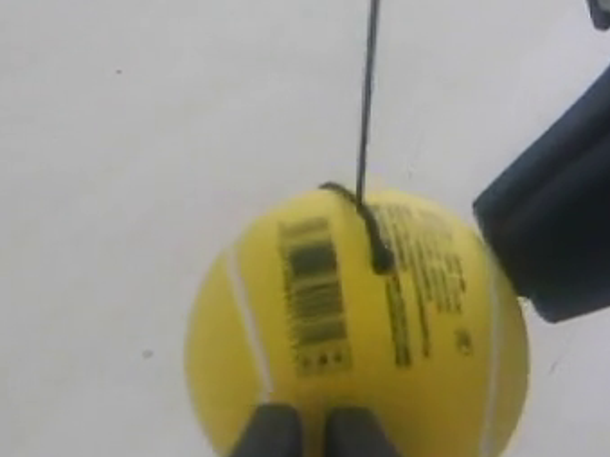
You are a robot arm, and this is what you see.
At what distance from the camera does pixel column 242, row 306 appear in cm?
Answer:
13.5cm
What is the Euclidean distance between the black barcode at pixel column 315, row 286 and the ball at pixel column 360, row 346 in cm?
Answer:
1.1cm
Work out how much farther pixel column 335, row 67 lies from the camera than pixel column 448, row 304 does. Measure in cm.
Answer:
43.4cm
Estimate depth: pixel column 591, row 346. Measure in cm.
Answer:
35.6cm
